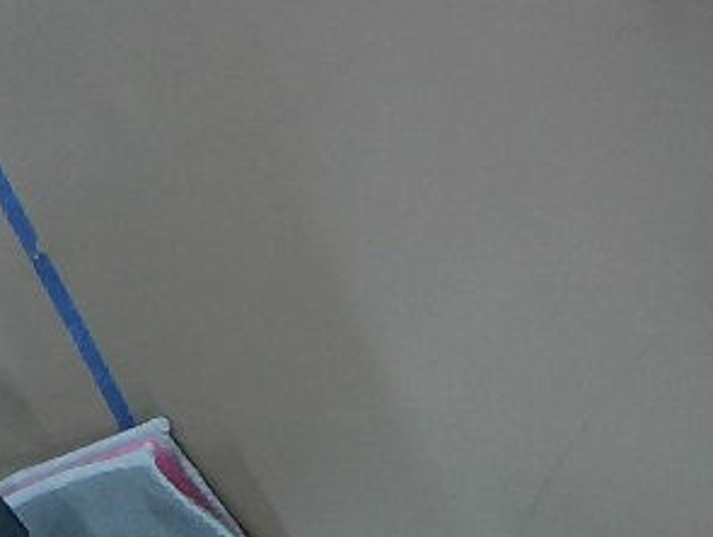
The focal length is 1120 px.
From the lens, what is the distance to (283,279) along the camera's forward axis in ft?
1.230

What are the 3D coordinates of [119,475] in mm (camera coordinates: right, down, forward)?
(-91, 79, 449)

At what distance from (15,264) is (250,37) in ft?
0.497

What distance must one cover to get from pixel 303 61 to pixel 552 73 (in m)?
0.077

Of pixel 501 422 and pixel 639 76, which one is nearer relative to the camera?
pixel 639 76

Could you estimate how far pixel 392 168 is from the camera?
33.4 cm

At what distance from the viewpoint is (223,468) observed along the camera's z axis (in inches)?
17.14

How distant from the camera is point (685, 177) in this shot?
0.965 feet

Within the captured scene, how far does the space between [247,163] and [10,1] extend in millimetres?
96

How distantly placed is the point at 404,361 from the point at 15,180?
6.14 inches

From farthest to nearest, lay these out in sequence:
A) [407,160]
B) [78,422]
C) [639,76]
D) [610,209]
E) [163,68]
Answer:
[78,422] → [163,68] → [407,160] → [610,209] → [639,76]

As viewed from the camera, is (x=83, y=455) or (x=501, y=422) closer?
(x=501, y=422)

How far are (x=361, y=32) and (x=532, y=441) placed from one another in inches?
5.61

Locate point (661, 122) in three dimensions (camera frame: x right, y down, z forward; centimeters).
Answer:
(8.1, -3.9, 28.9)

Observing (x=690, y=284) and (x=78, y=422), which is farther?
(x=78, y=422)

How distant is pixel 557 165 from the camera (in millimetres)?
309

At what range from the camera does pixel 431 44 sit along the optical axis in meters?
0.308

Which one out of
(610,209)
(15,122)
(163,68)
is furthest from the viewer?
(15,122)

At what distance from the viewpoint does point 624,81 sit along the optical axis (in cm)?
28.8

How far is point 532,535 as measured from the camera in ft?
1.255

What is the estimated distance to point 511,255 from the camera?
0.331 m

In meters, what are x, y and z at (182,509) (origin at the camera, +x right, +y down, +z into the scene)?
(-0.067, 0.092, 0.449)

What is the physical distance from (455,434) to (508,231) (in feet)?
0.269
